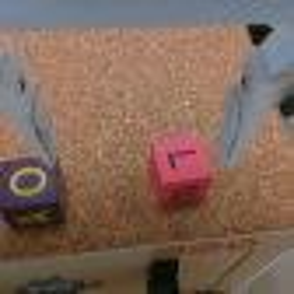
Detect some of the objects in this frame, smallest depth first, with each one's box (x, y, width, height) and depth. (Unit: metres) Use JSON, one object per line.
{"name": "purple letter cube", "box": [0, 158, 63, 70], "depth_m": 0.224}
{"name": "pink letter cube", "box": [150, 136, 64, 67], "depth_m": 0.241}

